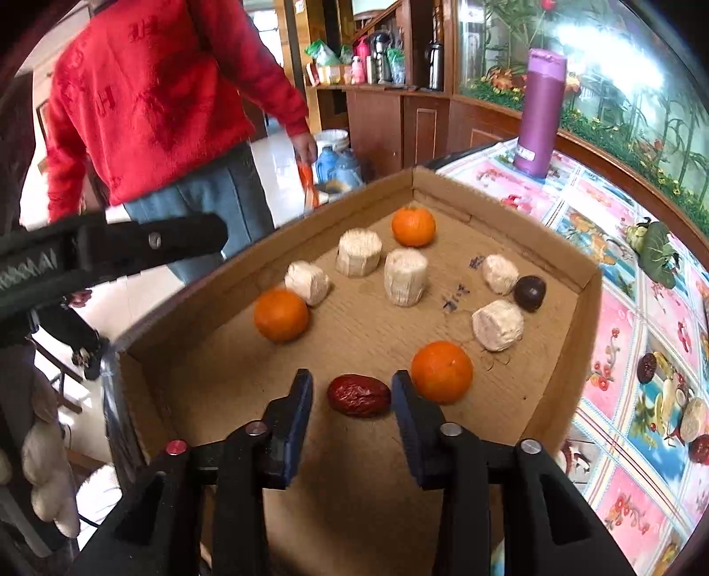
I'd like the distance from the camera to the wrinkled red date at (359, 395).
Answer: 5.0 inches
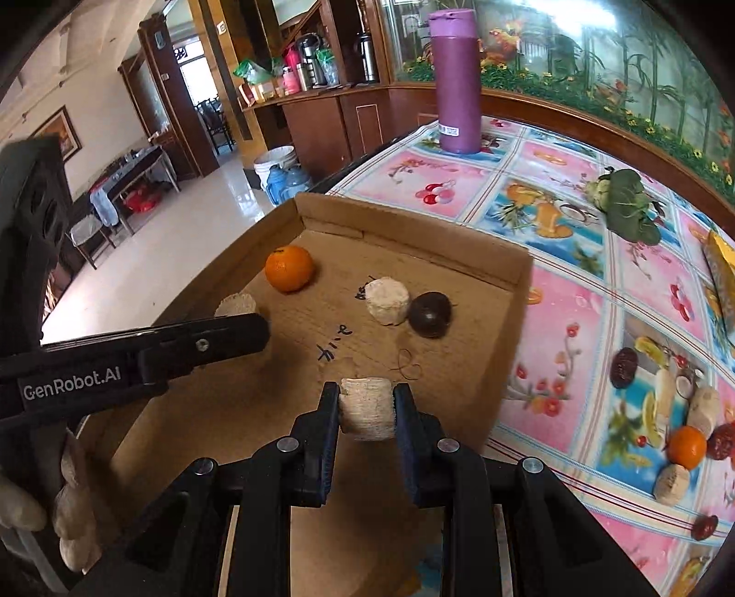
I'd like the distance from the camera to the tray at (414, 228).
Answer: 7.5 inches
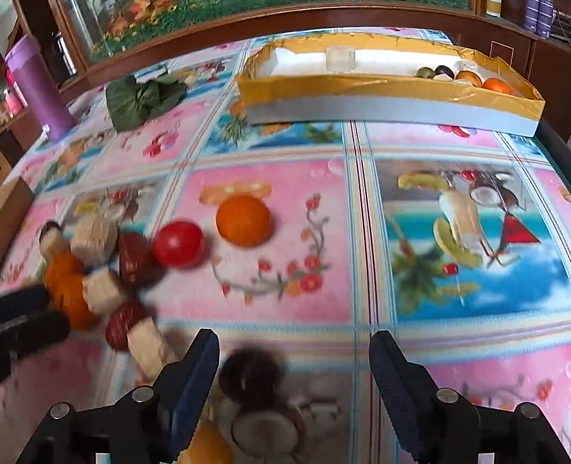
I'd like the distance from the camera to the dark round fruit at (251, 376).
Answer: 5.1 inches
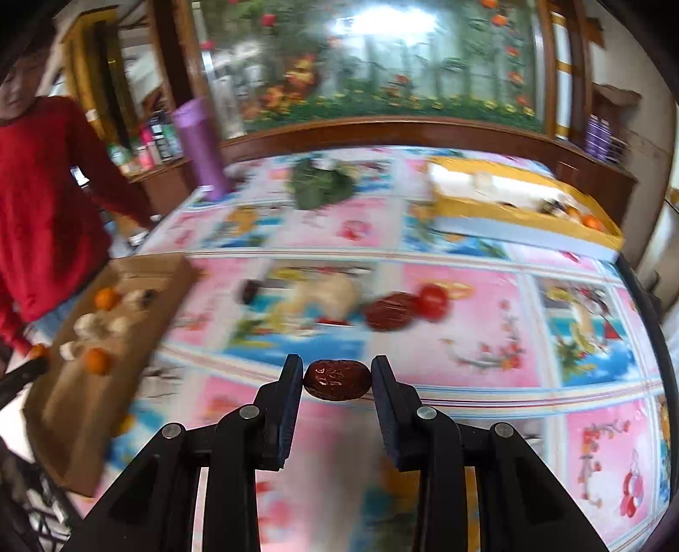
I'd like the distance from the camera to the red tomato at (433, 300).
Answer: 7.6 inches
